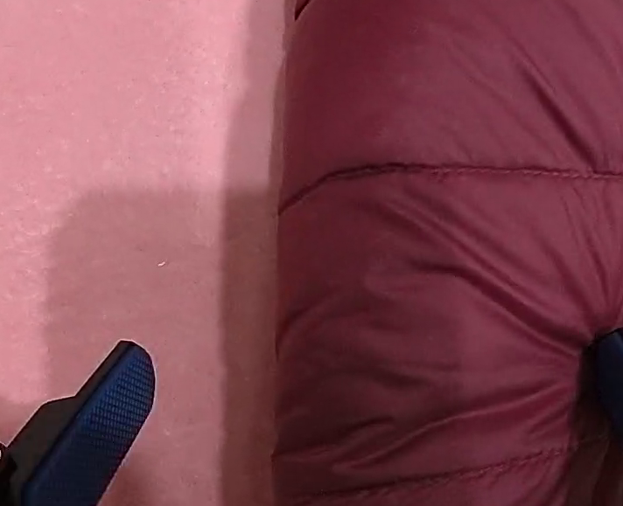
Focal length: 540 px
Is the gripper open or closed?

It's open.

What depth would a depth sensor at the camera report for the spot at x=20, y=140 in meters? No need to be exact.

0.15

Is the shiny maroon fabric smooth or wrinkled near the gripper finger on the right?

It is wrinkled, with creases spreading out from near the finger.

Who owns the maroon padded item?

Can't tell from the photo.

